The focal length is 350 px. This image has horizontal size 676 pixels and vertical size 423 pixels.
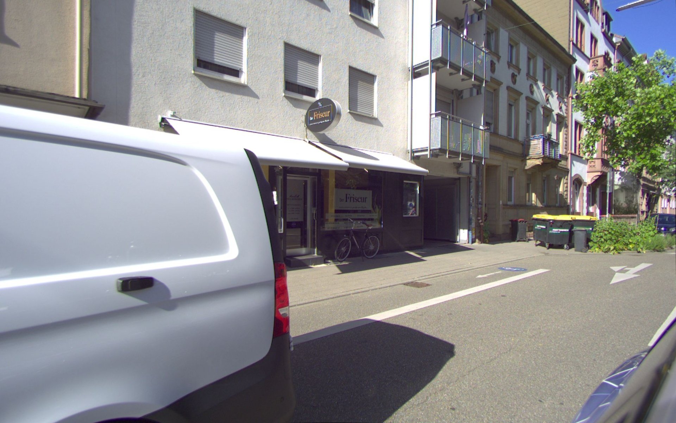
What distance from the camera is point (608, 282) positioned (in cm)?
750

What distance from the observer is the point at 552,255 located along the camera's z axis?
12.4 metres

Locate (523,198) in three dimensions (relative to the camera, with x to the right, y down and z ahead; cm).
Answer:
(992, -45, 1824)

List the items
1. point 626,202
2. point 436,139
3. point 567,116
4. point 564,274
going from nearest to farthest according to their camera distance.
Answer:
1. point 564,274
2. point 436,139
3. point 567,116
4. point 626,202

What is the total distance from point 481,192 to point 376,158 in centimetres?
771

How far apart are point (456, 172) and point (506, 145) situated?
4701 mm

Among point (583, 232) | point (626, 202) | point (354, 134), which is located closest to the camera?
point (354, 134)

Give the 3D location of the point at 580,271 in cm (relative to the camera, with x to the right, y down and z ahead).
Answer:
(629, 157, 888)

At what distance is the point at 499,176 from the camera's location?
656 inches

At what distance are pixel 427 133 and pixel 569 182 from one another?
16665 millimetres

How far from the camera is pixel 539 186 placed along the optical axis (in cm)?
1954

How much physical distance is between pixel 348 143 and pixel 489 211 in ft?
32.9

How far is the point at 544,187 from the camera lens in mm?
20017

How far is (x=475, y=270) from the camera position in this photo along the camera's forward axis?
9.11 metres

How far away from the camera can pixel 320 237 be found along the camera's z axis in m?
9.61

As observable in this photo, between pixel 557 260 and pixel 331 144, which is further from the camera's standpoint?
pixel 557 260

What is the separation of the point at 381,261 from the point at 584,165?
74.7 ft

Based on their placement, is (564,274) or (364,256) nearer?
(564,274)

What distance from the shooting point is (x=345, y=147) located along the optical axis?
9.71 m

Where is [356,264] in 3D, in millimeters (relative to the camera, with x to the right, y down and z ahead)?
(600, 1457, 9267)

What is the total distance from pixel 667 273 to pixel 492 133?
898cm

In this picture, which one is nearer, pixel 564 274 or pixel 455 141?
pixel 564 274

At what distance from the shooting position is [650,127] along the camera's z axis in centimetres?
1439
